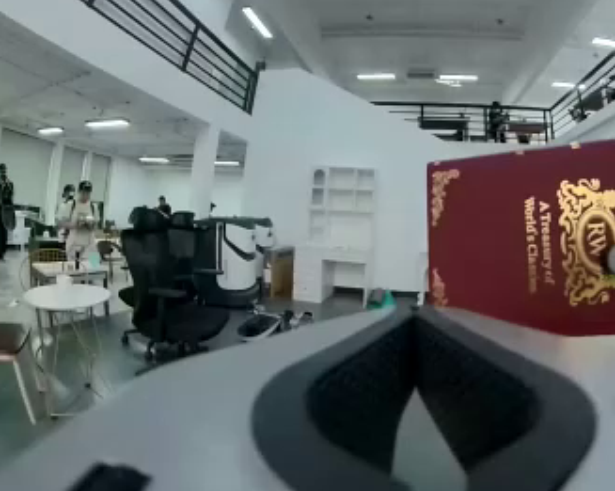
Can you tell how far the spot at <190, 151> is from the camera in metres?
7.59 m.
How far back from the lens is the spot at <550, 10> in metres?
3.17 m.
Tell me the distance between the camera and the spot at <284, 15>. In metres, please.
5.09 m.
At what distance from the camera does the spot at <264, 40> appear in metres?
6.75 m.
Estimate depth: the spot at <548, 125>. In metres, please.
4.24 m.
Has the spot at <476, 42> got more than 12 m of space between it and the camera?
No.
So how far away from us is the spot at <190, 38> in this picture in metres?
3.43 m.
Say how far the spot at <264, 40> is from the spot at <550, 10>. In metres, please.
7.43 m.
